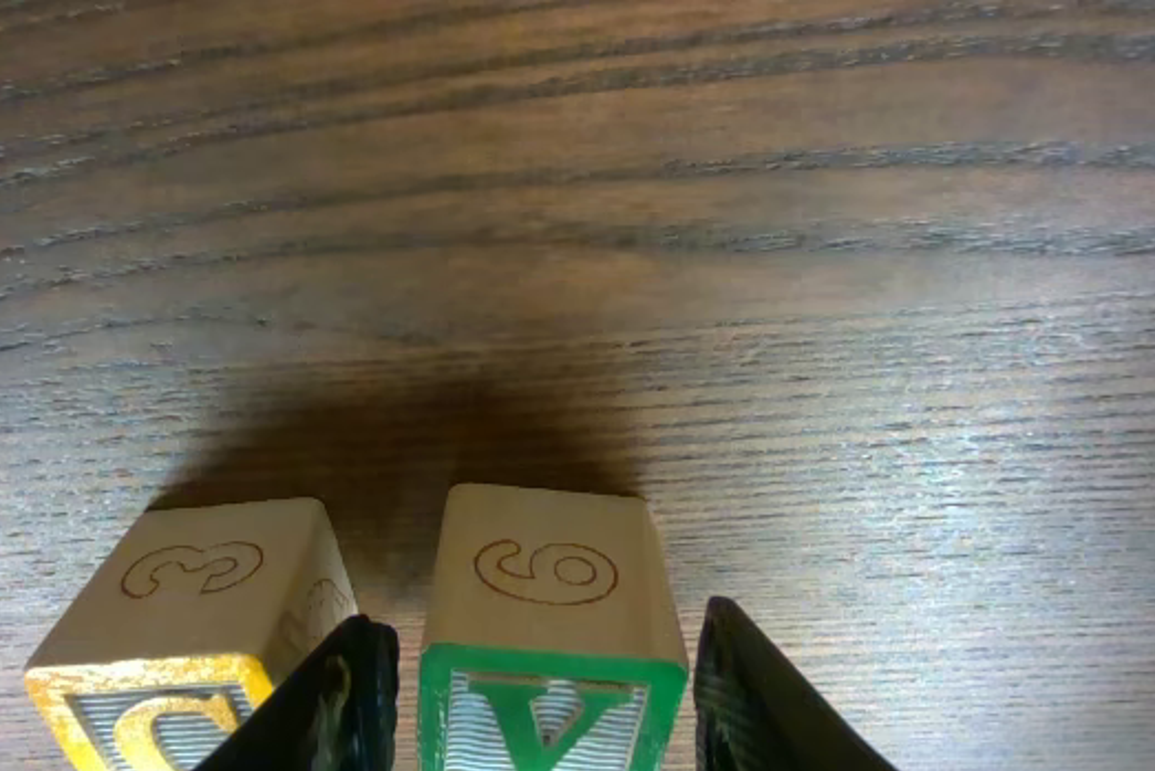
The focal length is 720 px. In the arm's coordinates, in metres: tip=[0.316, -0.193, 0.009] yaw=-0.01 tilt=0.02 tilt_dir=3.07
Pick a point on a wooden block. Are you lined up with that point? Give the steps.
Wooden block: at (550, 648)
Spot straight below the gripper: (513, 654)
Offset right in the picture ≈ 0.005 m
Offset up in the picture ≈ 0.012 m
Picture right, in the arm's axes = (cos(yaw), sin(yaw)) = (cos(-0.01), sin(-0.01)) = (1.000, -0.010)
Picture up, in the arm's axes = (-sin(yaw), cos(yaw)) = (0.010, 1.000)
Move = offset right · picture right + offset up · picture up = 0.005 · (1.000, -0.010) + 0.012 · (0.010, 1.000) = (0.005, 0.012) m
Goal = tip + move = (0.316, -0.193) + (0.005, 0.012) = (0.321, -0.181) m
Length of the move = √(0.005² + 0.012²) = 0.013 m
Lined up (within 0.02 m)? 0.013 < 0.02, so yes
